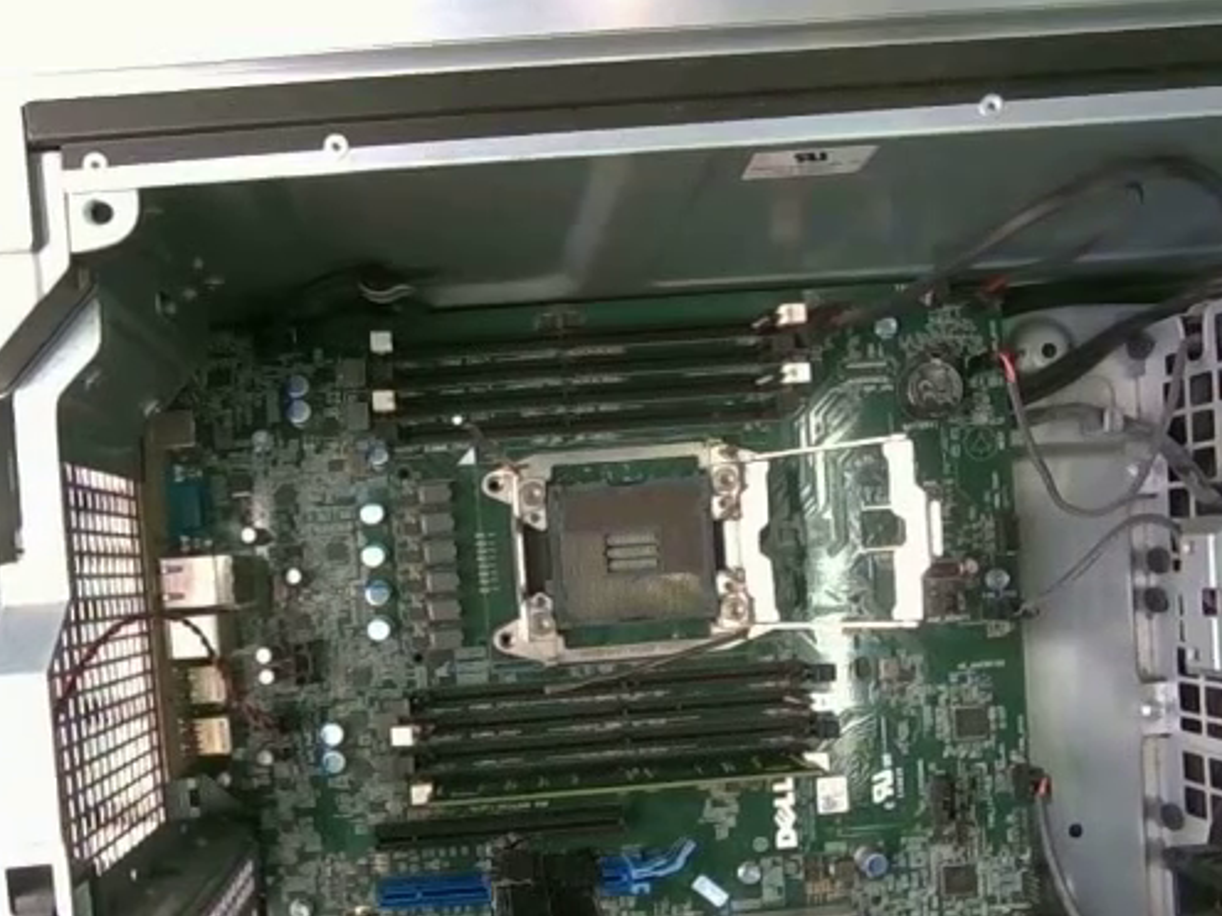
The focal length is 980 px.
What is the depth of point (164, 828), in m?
0.312
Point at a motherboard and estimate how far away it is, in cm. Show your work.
Pixel: (635, 581)
Edges: (176, 695), (1021, 649)
Size in pixels = sqrt((1021 - 176)**2 + (695 - 649)**2) = 846 px
Physical size ~ 30.5 cm
Depth = focal length * physical size / size in pixels = 980 * 30.5 / 846 = 35.3 cm
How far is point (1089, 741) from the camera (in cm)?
37.2
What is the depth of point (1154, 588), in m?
0.366
